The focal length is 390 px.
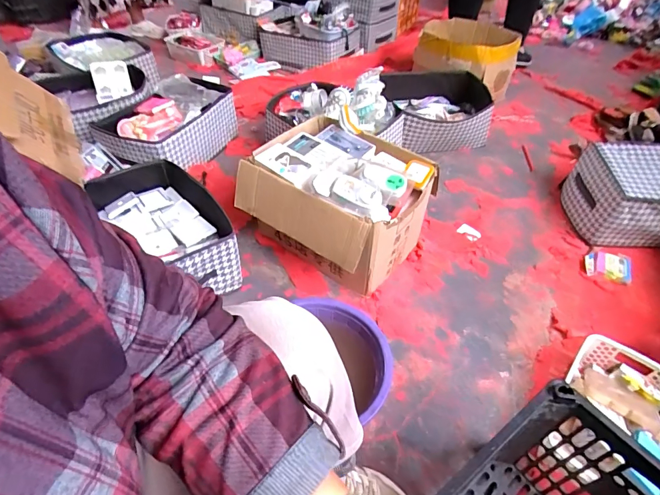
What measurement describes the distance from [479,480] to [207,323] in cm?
64.3

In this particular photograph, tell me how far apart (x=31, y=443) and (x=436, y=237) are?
1082 mm

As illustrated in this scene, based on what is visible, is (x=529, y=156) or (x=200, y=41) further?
(x=200, y=41)

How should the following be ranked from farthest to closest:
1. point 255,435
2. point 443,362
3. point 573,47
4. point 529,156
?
point 573,47
point 529,156
point 443,362
point 255,435

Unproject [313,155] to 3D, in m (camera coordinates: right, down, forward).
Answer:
(-0.041, -0.223, 0.940)

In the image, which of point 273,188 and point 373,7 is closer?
point 273,188

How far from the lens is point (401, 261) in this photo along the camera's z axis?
1053 millimetres

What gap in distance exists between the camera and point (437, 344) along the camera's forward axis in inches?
35.81

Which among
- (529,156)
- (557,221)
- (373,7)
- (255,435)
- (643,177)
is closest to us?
(255,435)

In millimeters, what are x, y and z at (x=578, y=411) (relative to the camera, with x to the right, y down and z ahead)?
(339, 224, 532)

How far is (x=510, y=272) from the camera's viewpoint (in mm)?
1067

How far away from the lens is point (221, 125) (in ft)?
4.848

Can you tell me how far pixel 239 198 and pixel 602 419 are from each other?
82.7cm

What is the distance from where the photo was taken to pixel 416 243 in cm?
107.1

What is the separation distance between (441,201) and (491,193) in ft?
0.702

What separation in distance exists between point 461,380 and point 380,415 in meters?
0.192

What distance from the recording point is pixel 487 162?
1406mm

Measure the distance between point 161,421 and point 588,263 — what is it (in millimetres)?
1174

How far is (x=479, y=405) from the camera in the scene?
77.8 cm

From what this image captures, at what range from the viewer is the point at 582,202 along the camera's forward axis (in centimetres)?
116.1

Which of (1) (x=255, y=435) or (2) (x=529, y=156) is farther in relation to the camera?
(2) (x=529, y=156)

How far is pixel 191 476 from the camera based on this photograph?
0.266m

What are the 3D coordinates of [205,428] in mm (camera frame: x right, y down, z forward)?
(-84, 122, 264)
